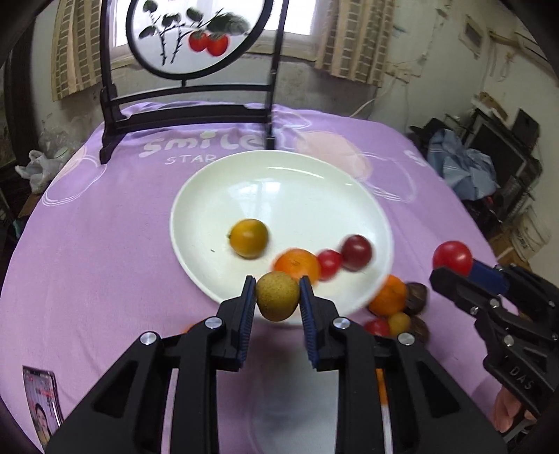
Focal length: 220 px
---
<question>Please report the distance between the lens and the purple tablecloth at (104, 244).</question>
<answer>The purple tablecloth at (104, 244) sits about 8.0 in away.</answer>
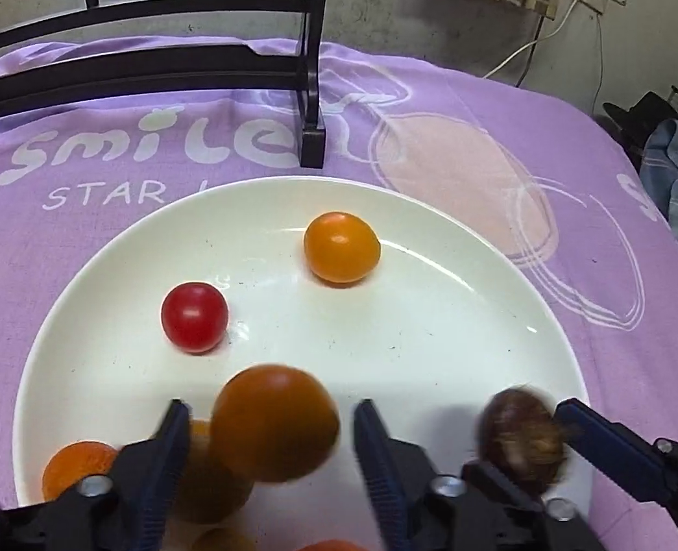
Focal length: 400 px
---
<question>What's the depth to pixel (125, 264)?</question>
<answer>I'd estimate 6.7 in.</answer>
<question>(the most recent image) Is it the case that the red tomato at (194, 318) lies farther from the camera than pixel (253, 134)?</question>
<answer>No</answer>
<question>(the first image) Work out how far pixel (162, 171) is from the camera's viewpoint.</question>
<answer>That's 11.7 in.</answer>
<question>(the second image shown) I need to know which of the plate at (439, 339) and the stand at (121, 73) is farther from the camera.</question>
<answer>The stand.</answer>
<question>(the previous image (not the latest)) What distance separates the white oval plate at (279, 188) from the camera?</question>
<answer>About 11.7 in.</answer>
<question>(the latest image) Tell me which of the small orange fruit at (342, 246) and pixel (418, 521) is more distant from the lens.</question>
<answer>The small orange fruit at (342, 246), I'd say.</answer>
